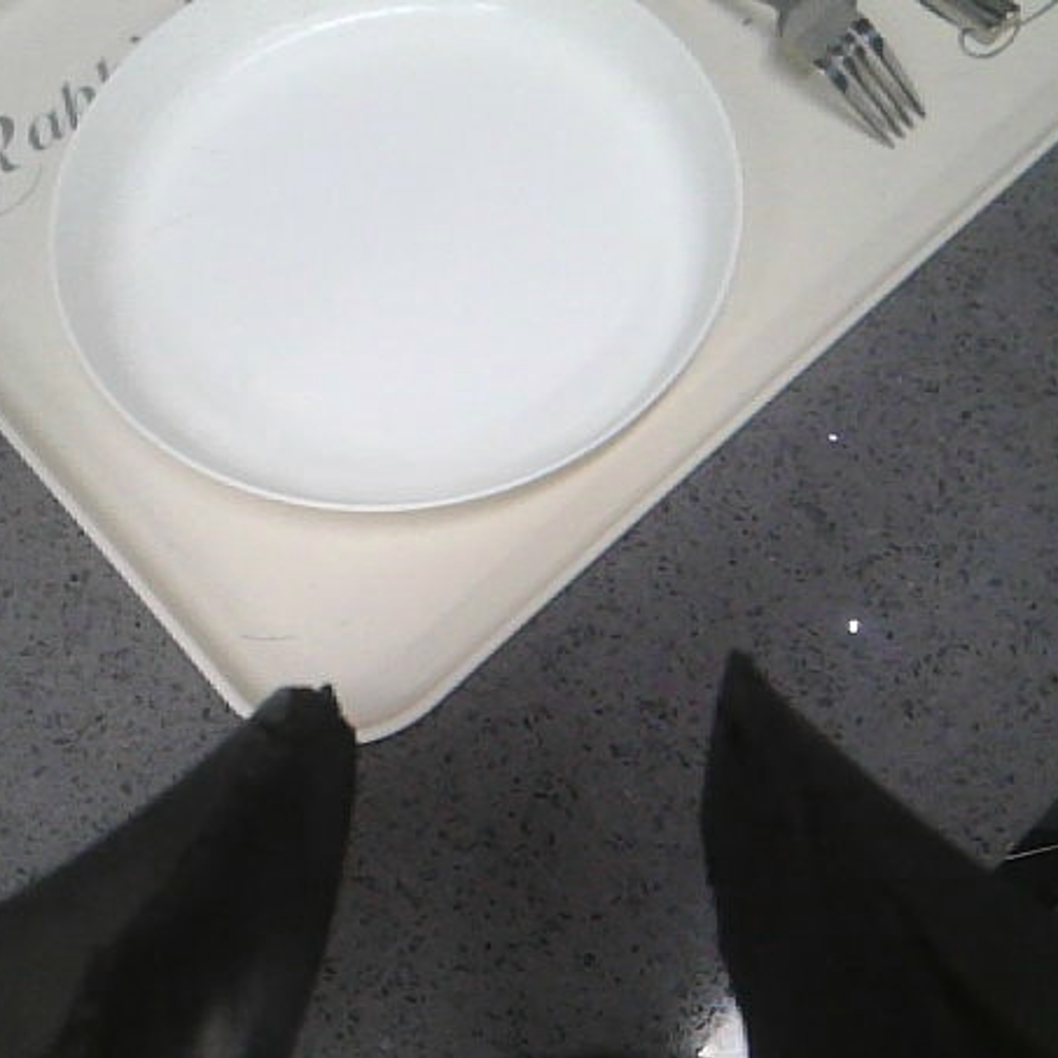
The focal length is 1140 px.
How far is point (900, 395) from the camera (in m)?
0.302
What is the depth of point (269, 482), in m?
0.289
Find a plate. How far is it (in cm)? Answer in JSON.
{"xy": [391, 251], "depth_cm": 32.2}
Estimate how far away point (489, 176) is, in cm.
33.0
